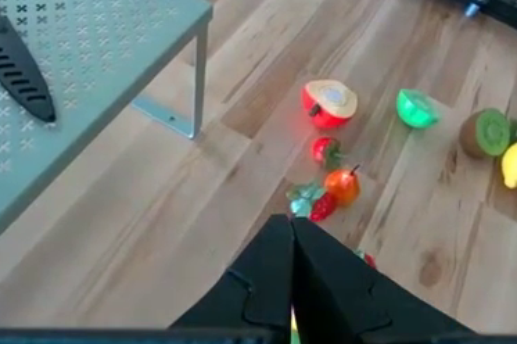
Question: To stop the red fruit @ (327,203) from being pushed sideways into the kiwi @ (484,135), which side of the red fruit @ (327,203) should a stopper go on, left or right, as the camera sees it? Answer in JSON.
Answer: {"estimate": "right"}

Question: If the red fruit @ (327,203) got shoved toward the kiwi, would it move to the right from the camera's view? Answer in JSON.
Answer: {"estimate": "yes"}

